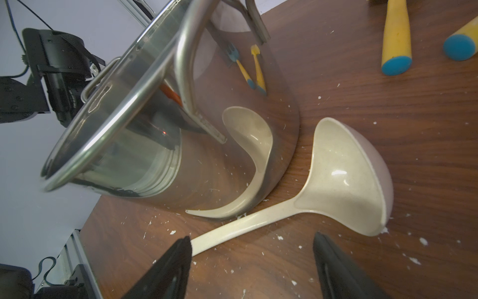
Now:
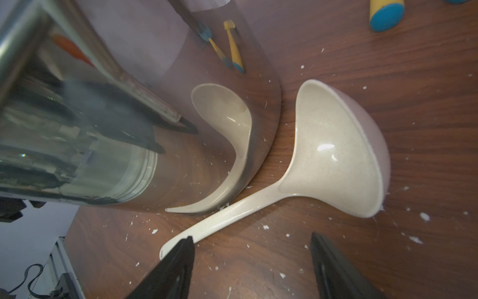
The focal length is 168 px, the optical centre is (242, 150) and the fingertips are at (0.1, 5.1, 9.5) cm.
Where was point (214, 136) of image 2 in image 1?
[236, 149]
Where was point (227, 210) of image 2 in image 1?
[245, 219]
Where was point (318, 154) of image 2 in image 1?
[331, 178]
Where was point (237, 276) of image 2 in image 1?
[252, 280]
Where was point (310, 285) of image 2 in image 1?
[318, 293]
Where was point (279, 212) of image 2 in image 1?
[293, 225]
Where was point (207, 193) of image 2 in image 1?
[226, 201]
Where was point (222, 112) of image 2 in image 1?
[247, 130]
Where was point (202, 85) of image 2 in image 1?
[233, 107]
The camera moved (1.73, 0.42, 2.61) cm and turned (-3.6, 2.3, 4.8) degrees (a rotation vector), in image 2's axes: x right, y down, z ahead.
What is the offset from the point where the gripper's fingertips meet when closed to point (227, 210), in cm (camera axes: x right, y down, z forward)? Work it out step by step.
In image 1: (245, 219)
Lens distortion: small
Without the rotation = (245, 219) rotated by (3.6, -2.3, -4.8) degrees = (243, 207)
Parallax in x = 243 - 227 = 16 px
Pixels from centre = 243 - 242 = 1 px
Depth = (focal length * move right - pixels from centre * move ahead) / parallax = (168 * 1.73 - 1 * 2.61) / 16 = (290.64 - 2.61) / 16 = 288.03 / 16 = 18.0 cm
Right of the camera: about -1.6 cm
Down from the camera: about 6.0 cm
From the fingertips = (right, down, depth) - fingertips = (-1.6, 6.0, 18.0) - (0.1, 5.1, 9.5) = (-1.7, 0.9, 8.5) cm
Between the fingers? no
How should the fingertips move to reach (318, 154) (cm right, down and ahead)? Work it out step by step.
In image 1: (331, 178)
Lens distortion: small
Without the rotation = (331, 178) rotated by (3.6, -2.3, -4.8) degrees = (323, 160)
Parallax in y = 160 - 154 = 6 px, too small to triangulate
Depth: about 13.6 cm
Right of the camera = (x - centre x) * depth / focal length = (318 - 242) * 13.6 / 168 = 6.2 cm
Down from the camera = (y - centre y) * depth / focal length = (154 - 150) * 13.6 / 168 = 0.3 cm
From the fingertips = (right, down, depth) - fingertips = (6.2, 0.3, 13.6) - (0.1, 5.1, 9.5) = (6.1, -4.8, 4.1) cm
Between the fingers? no
